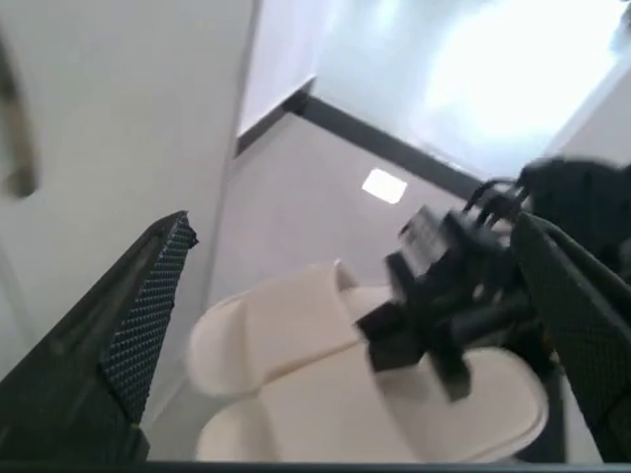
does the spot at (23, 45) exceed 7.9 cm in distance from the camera yes
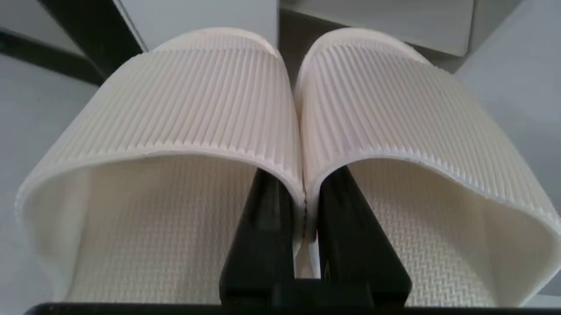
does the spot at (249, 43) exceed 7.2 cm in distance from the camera yes
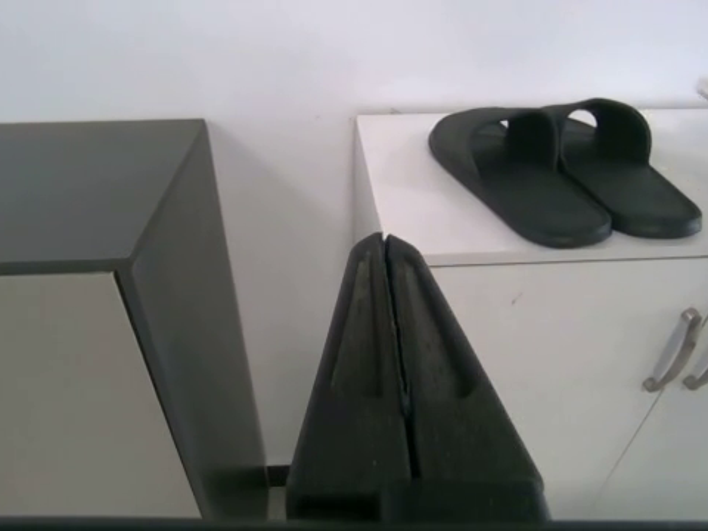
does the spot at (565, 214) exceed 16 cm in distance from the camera yes
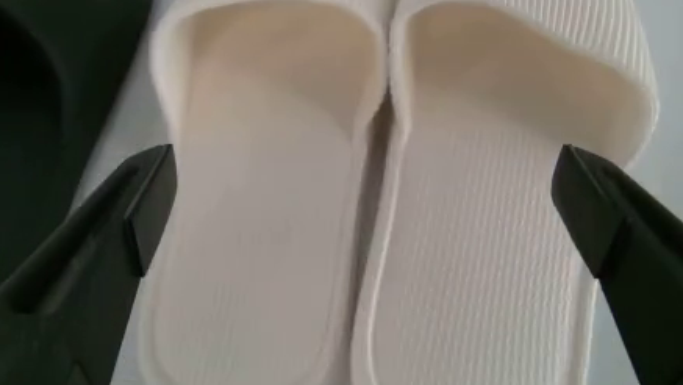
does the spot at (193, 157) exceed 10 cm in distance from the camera yes
